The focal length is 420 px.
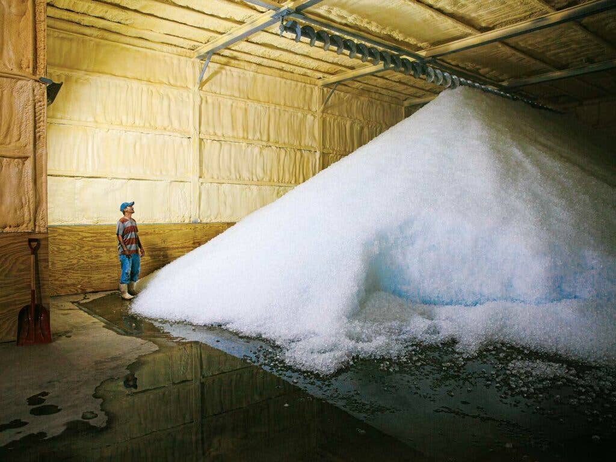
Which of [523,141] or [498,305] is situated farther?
[523,141]

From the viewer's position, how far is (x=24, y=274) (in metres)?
3.43

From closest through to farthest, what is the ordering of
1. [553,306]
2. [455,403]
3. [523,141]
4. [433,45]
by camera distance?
[455,403], [553,306], [523,141], [433,45]

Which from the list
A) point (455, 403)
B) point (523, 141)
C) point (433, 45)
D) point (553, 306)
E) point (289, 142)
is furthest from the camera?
point (289, 142)

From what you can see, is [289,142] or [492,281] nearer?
[492,281]

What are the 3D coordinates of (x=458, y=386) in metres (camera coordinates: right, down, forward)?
(0.91, 0.94, 2.54)

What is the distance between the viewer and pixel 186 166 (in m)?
6.67

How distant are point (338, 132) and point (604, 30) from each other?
15.3 ft

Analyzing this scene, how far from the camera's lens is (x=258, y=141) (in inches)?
297

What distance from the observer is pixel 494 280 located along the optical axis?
3799mm

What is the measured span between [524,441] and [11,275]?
372 cm

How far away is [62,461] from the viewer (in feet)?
5.87

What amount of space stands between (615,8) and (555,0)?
93 cm

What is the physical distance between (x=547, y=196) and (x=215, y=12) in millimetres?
4464

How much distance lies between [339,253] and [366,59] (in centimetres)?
349

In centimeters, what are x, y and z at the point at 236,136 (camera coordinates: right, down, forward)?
(-122, -162, 722)

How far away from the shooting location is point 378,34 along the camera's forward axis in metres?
6.02

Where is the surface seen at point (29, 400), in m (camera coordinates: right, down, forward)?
(-1.56, 0.95, 2.35)

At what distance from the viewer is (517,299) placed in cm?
368

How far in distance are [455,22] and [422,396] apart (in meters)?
5.00

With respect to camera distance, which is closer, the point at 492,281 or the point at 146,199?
the point at 492,281

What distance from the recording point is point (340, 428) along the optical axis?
6.79 ft

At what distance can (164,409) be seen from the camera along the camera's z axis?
7.38ft
